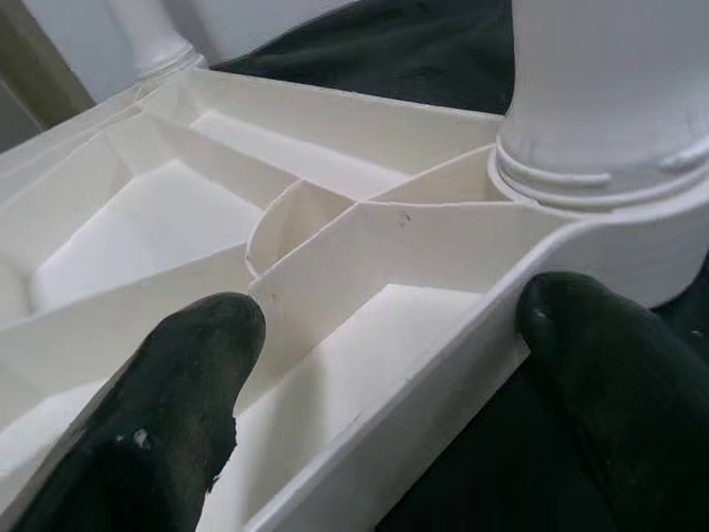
From the viewpoint of this photo, the surface at x=622, y=26 is 8.3 centimeters away.
The camera sees the surface at x=316, y=272 at a depth of 13.7 centimeters.
Relative to the surface at x=510, y=353, the surface at x=362, y=234 is further back by 4.5 centimeters.
Seen from the camera, the surface at x=215, y=338 lies at a depth of 7.7 centimeters.
From where the picture was taken, the surface at x=607, y=92 is about 9.1 centimeters away.
The segment joining the surface at x=607, y=92 and the surface at x=215, y=338 has a length of 9.0 centimeters.
